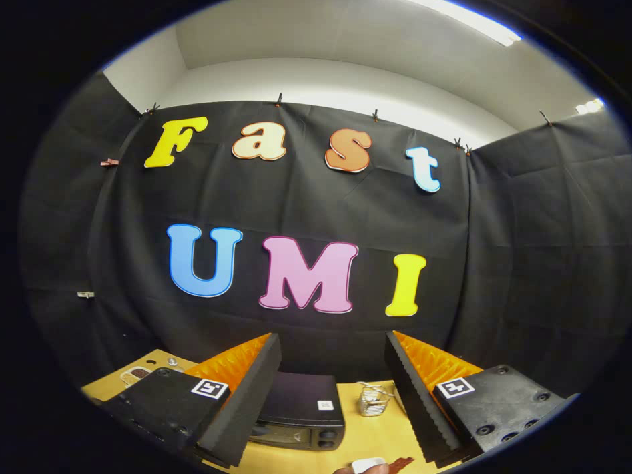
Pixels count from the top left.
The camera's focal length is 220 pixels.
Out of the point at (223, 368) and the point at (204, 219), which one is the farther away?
The point at (204, 219).
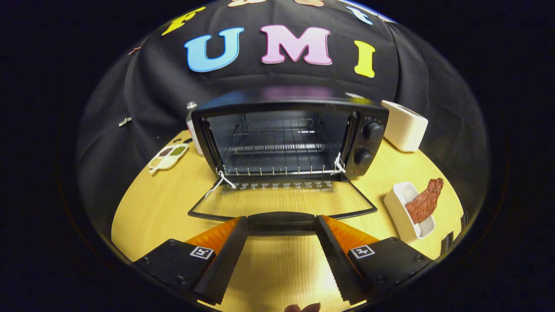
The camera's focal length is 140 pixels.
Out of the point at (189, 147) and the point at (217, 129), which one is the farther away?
The point at (189, 147).
